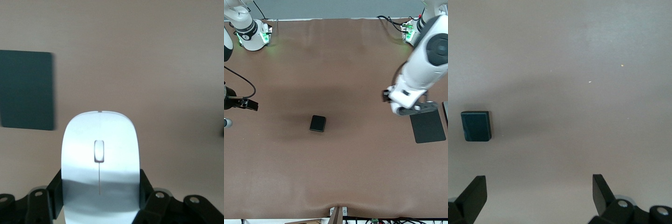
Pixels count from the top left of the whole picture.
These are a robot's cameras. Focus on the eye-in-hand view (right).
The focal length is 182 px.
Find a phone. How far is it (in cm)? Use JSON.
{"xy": [476, 125], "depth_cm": 48.3}
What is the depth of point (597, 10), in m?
0.399
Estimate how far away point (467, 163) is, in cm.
54.0
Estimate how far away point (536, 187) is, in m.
0.544
